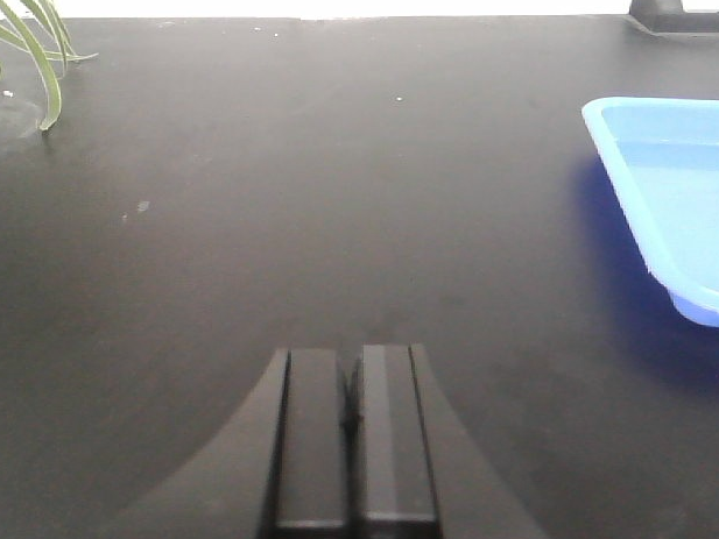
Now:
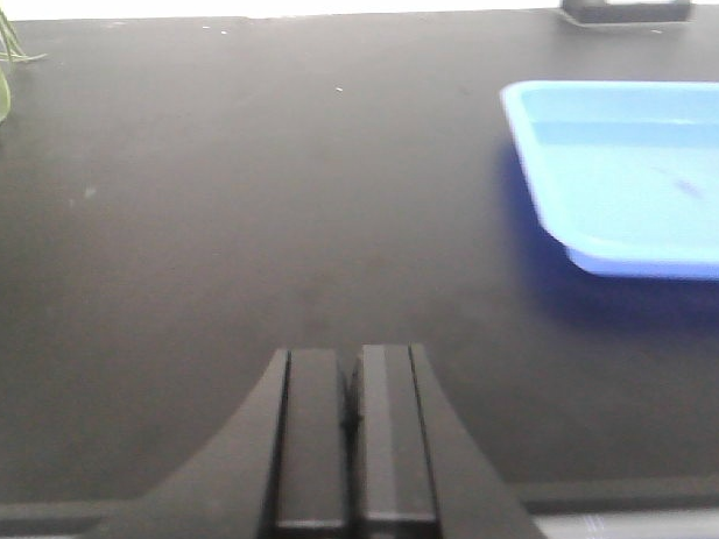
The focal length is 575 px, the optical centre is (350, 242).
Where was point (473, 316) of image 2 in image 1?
[563, 368]
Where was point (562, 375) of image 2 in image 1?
[671, 447]
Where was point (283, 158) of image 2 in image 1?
[342, 174]
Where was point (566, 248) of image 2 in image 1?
[670, 293]
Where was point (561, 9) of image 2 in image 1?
[631, 16]
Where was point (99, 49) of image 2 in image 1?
[150, 50]
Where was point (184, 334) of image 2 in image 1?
[241, 373]
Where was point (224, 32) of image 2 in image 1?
[276, 34]
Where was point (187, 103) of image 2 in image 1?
[239, 109]
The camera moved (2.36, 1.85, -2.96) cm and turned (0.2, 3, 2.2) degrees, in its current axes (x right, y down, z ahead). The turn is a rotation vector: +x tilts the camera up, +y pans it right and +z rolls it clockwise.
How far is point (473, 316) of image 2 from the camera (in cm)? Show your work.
Match in image 1: (563, 368)
Lens distortion: small
Without the rotation = (563, 368) rotated by (-0.2, -3, -2.2) degrees = (534, 360)
Shift in x = 534 - 473 = 61 px
Pixels from centre = 534 - 350 = 184 px
Depth = (focal length * move right - pixels from centre * move ahead) / shift = (575 * 2.36 - 184 * (-2.96)) / 61 = (1357 - (-544.64)) / 61 = 1901.64 / 61 = 31.2 cm
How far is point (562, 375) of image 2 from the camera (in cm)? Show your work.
Match in image 1: (671, 447)
Lens distortion: small
Without the rotation = (671, 447) rotated by (-0.2, -3, -2.2) degrees = (640, 432)
Shift in x = 640 - 562 = 78 px
Pixels from centre = 640 - 350 = 290 px
Depth = (focal length * move right - pixels from centre * move ahead) / shift = (575 * 2.36 - 290 * (-2.96)) / 78 = (1357 - (-858.4)) / 78 = 2215.4 / 78 = 28.4 cm
